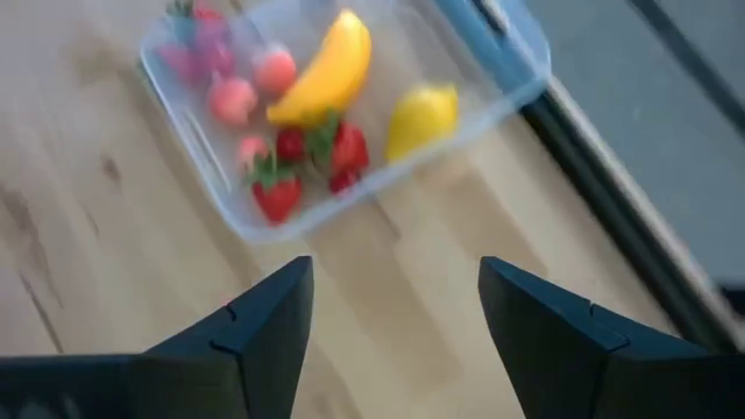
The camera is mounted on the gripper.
If the small pink fruit at (x=231, y=97) were shoved to the left across the picture, would it head toward the edge or the middle? -> The edge
If the photo were rotated 90 degrees clockwise, which would be further left: the tupperware or the lemon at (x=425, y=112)? -> The lemon
